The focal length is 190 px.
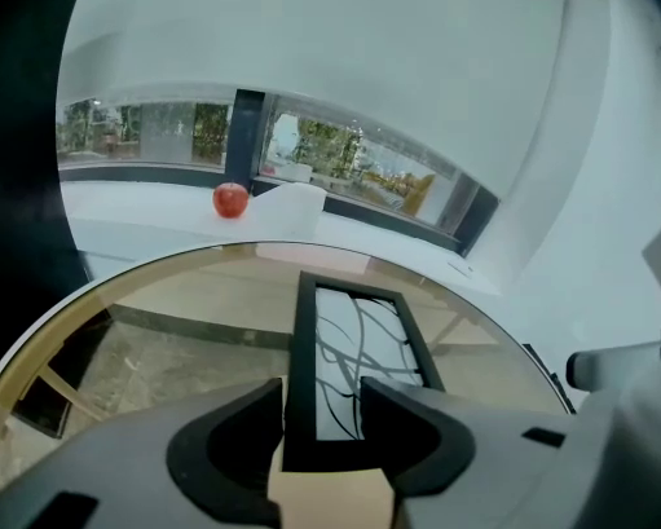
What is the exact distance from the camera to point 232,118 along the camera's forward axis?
41.6 centimetres

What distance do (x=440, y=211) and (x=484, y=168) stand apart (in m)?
0.393

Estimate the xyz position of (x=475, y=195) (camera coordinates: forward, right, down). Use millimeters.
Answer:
(730, 626, -310)

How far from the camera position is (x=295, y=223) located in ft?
1.366

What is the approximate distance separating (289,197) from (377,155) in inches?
20.41

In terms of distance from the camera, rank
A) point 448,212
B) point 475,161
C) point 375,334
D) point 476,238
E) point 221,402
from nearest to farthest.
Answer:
point 221,402 < point 375,334 < point 475,161 < point 476,238 < point 448,212

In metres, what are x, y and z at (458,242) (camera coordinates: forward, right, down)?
(0.783, 0.564, -0.106)

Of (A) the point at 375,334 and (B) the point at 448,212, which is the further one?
(B) the point at 448,212

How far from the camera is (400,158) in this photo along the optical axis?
74.4cm

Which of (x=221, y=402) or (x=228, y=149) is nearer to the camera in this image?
(x=221, y=402)

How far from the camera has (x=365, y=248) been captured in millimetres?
483

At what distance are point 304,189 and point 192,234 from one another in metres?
0.240

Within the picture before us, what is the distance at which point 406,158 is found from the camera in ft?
2.442

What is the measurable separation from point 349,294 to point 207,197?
0.519m

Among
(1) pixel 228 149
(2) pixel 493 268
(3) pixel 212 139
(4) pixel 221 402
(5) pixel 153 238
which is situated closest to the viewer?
(4) pixel 221 402

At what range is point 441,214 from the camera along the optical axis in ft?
2.978

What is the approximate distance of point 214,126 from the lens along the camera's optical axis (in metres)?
0.540

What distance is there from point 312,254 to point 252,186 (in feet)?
1.406

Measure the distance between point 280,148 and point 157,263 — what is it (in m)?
0.631

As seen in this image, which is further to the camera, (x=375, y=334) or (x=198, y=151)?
(x=198, y=151)

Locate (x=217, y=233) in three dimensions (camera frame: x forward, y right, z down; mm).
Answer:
(343, -215, -63)

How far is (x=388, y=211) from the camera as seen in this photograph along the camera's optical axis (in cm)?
72.8

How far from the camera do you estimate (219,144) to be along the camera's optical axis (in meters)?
0.580
